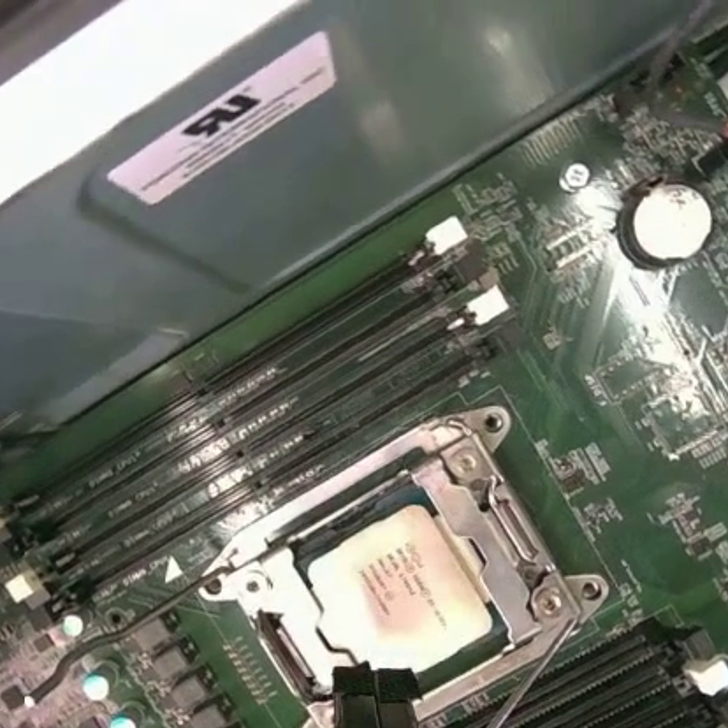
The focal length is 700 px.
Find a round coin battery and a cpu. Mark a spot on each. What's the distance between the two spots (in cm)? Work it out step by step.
Round coin battery: at (667, 218), depth ≈ 18.4 cm
Cpu: at (401, 591), depth ≈ 19.7 cm
Offset in the image plane ≈ 12.4 cm
Depth offset = 19.7 - 18.4 = 1.3 cm
Total distance = sqrt(offset in the image plane^2 + depth offset^2) = sqrt(12.4^2 + 1.3^2) = 12.5 cm
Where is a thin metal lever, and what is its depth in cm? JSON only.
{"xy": [531, 672], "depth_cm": 20.5}
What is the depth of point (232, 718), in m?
0.213
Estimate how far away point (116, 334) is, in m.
0.157
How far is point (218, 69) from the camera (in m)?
0.074
